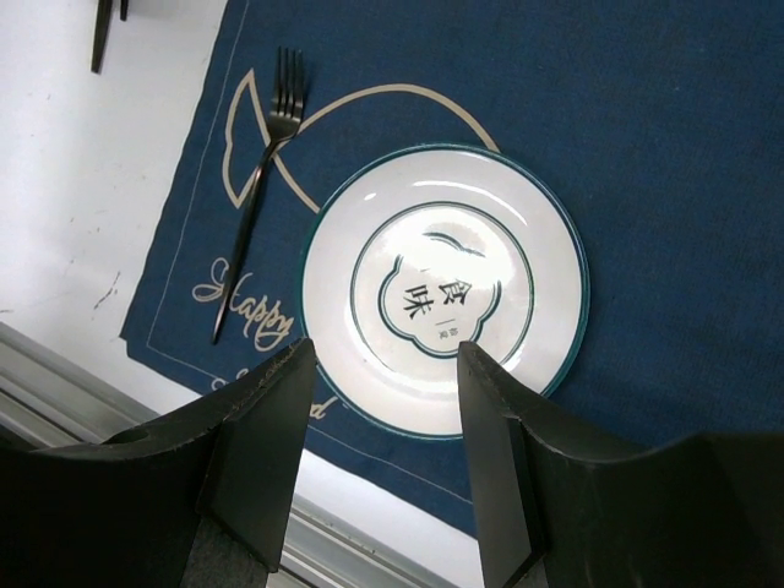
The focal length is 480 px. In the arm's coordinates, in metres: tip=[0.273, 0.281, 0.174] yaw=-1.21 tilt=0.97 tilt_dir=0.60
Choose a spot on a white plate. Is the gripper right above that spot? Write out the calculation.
White plate: at (442, 248)
Spot straight below the gripper: (479, 335)
Gap right in the image ≈ -0.022 m
Gap up in the image ≈ 0.054 m
Image right, in the arm's axes = (cos(yaw), sin(yaw)) = (cos(-1.21), sin(-1.21)) = (0.353, -0.936)
Image up, in the arm's axes = (-sin(yaw), cos(yaw)) = (0.936, 0.353)
Move = gap right × image right + gap up × image up = -0.022 × (0.353, -0.936) + 0.054 × (0.936, 0.353) = (0.043, 0.040) m
New position = tip + move = (0.273, 0.281) + (0.043, 0.040) = (0.316, 0.321) m
Length of the move = √(0.043² + 0.040²) = 0.059 m
Lined up (within 0.02 m)? 0.059 ≥ 0.02, so no
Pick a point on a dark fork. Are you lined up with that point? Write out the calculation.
Dark fork: at (284, 119)
Spot straight below the gripper: (479, 335)
Gap right in the image ≈ -0.136 m
Gap up in the image ≈ 0.152 m
Image right, in the arm's axes = (cos(yaw), sin(yaw)) = (cos(-1.21), sin(-1.21)) = (0.353, -0.936)
Image up, in the arm's axes = (-sin(yaw), cos(yaw)) = (0.936, 0.353)
Move = gap right × image right + gap up × image up = -0.136 × (0.353, -0.936) + 0.152 × (0.936, 0.353) = (0.094, 0.181) m
New position = tip + move = (0.273, 0.281) + (0.094, 0.181) = (0.367, 0.462) m
Length of the move = √(0.094² + 0.181²) = 0.204 m
Lined up (within 0.02 m)? 0.204 ≥ 0.02, so no
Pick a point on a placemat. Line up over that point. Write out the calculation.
Placemat: at (641, 107)
Spot straight below the gripper: (479, 335)
Gap right in the image ≈ 0.094 m
Gap up in the image ≈ 0.129 m
Image right, in the arm's axes = (cos(yaw), sin(yaw)) = (cos(-1.21), sin(-1.21)) = (0.353, -0.936)
Image up, in the arm's axes = (-sin(yaw), cos(yaw)) = (0.936, 0.353)
Move = gap right × image right + gap up × image up = 0.094 × (0.353, -0.936) + 0.129 × (0.936, 0.353) = (0.154, -0.042) m
New position = tip + move = (0.273, 0.281) + (0.154, -0.042) = (0.427, 0.239) m
Length of the move = √(0.154² + (-0.042)²) = 0.160 m
Lined up already (within 0.02 m)? 0.160 ≥ 0.02, so no
